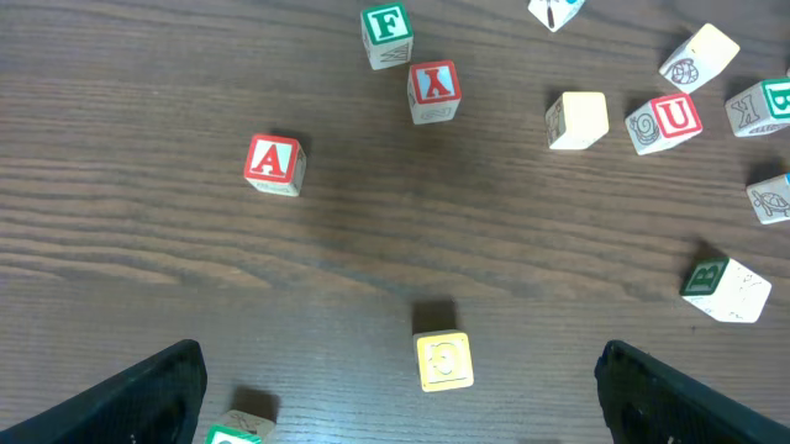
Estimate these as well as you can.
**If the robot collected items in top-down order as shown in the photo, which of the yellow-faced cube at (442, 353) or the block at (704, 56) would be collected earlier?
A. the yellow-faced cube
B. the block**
B

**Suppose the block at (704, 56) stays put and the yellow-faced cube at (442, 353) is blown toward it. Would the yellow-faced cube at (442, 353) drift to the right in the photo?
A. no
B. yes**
B

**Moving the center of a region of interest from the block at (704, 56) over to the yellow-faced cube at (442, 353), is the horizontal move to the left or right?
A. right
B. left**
B

